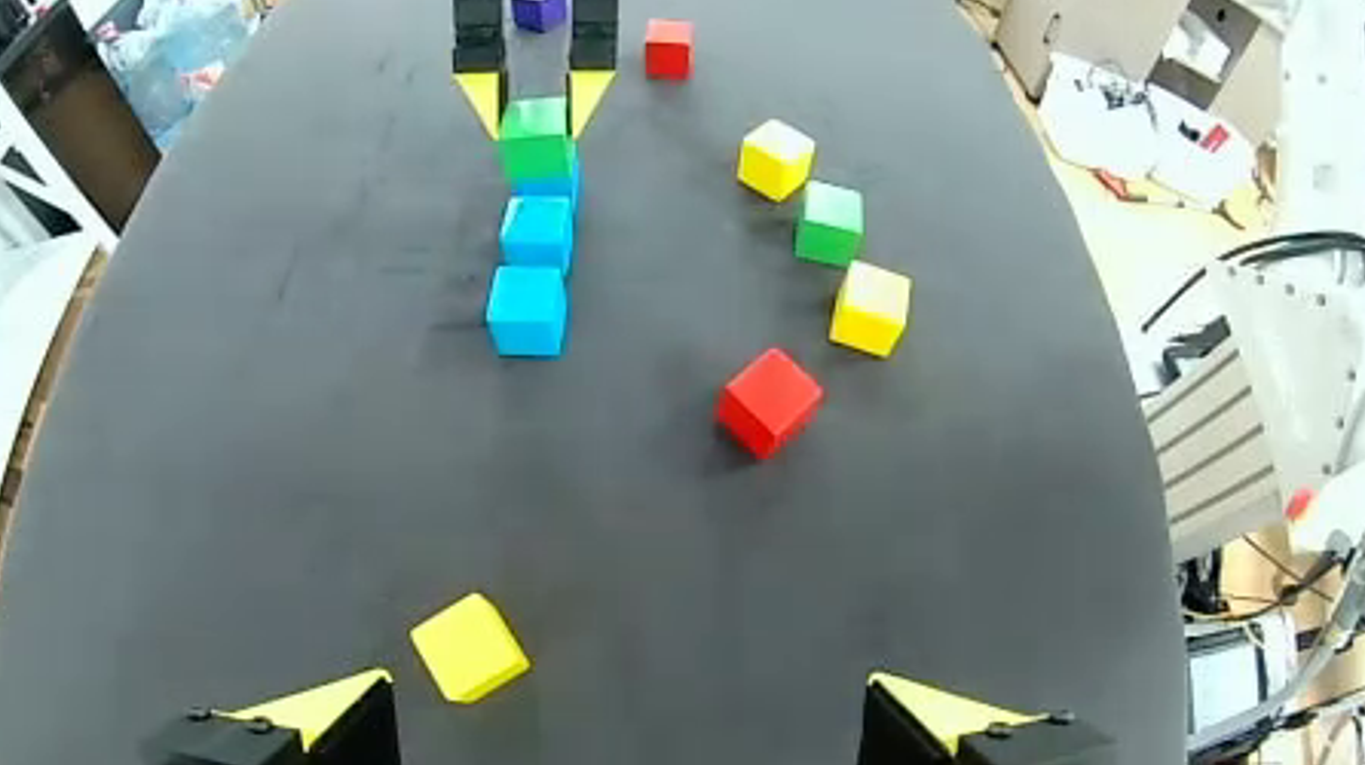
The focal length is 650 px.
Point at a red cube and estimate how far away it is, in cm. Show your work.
Position in the image: (769, 402)
Edge pixels: (734, 437), (801, 370)
Size in pixels = √((801 − 734)² + (437 − 370)²) = 95 px
Actual size ≈ 4.0 cm
Distance = focal length × actual size ÷ size in pixels = 650 × 4.0 ÷ 95 = 27.4 cm
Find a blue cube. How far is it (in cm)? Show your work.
Position in the image: (524, 295)
Edge pixels: (527, 267), (527, 356)
Size in pixels = 356 − 267 = 89 px
Actual size ≈ 4.1 cm
Distance = focal length × actual size ÷ size in pixels = 650 × 4.1 ÷ 89 = 29.9 cm
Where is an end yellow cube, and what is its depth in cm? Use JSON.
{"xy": [775, 157], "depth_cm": 31.4}
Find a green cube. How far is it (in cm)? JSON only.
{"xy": [830, 212], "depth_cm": 29.8}
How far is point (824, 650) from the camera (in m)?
0.245
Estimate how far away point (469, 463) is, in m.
0.279
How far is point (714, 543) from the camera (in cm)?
26.4
